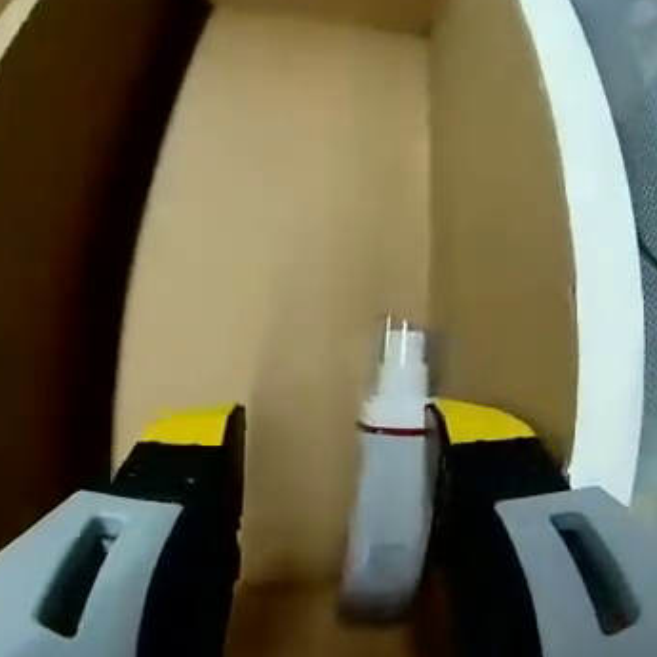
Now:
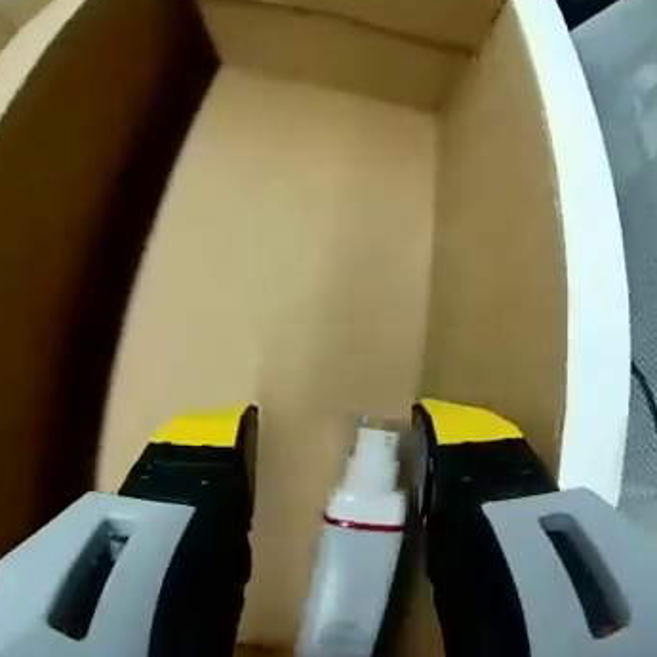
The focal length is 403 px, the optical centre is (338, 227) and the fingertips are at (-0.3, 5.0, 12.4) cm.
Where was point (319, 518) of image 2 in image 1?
[355, 427]
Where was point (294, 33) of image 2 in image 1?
out of view
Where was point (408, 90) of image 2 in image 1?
[395, 16]
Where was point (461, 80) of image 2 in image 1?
[445, 4]
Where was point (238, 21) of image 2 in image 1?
out of view
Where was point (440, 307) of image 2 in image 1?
[442, 228]
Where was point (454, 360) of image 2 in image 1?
[461, 298]
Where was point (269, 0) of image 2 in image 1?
out of view
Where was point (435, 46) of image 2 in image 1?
out of view
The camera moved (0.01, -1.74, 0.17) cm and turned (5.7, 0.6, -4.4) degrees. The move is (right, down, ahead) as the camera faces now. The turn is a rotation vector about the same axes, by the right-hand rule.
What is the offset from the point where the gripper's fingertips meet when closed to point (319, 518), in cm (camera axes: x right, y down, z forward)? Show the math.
Match in image 1: (355, 427)
Lens distortion: too large to triangulate
Depth by eye ≈ 12.8 cm
Right of the camera ≈ -0.7 cm
Down from the camera ≈ 11.4 cm
Offset = (right, down, depth) - fingertips = (-0.7, 11.4, 12.8) - (-0.3, 5.0, 12.4) = (-0.4, 6.4, 0.4) cm
Between the fingers? no
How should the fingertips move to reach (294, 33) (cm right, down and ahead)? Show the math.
Match in image 1: out of view, so can't triangulate
Depth by eye ≈ 17.7 cm
Right of the camera ≈ -2.1 cm
Down from the camera ≈ -9.4 cm
Offset = (right, down, depth) - fingertips = (-2.1, -9.4, 17.7) - (-0.3, 5.0, 12.4) = (-1.8, -14.4, 5.3) cm
Between the fingers? no
